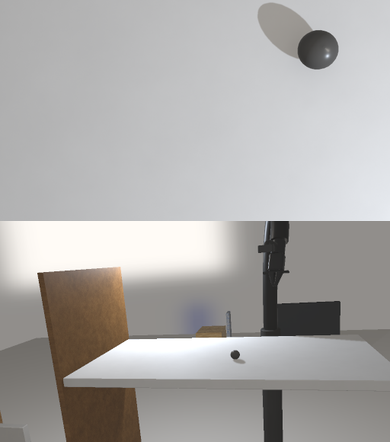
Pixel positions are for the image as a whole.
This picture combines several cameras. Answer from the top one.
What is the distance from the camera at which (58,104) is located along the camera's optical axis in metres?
0.348

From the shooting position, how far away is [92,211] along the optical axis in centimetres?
35.1

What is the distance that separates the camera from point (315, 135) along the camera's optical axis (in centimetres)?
35.2

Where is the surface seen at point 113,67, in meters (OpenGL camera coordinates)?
(-0.072, 0.038, -0.348)

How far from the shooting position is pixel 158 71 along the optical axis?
13.71 inches

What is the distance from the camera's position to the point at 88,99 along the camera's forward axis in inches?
13.70

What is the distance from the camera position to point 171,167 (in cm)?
35.1

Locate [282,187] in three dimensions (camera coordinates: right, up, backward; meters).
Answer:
(0.077, -0.067, -0.353)

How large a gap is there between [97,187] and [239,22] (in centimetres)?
19.2

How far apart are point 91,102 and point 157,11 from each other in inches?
3.88

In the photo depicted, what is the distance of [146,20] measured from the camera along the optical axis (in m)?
0.347

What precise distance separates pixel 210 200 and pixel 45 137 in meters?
0.157

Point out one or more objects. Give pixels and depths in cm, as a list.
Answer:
- ball [317,49]: 31.8 cm

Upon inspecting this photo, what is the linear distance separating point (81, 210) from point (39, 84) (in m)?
0.117

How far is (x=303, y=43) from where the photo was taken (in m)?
0.326
